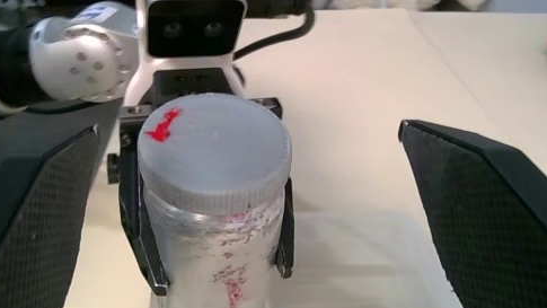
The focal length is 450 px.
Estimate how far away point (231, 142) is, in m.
0.132
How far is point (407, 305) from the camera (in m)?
0.274
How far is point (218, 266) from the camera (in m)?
0.137
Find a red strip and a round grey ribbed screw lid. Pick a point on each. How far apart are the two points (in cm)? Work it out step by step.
Red strip: pixel (160, 133), depth ≈ 13.5 cm
Round grey ribbed screw lid: pixel (215, 150), depth ≈ 12.9 cm
Gap across the image ≈ 1.7 cm
Depth gap = 13.5 - 12.9 = 0.6 cm
Total distance = sqrt(gap across the image^2 + depth gap^2) = sqrt(1.7^2 + 0.6^2) = 1.8 cm
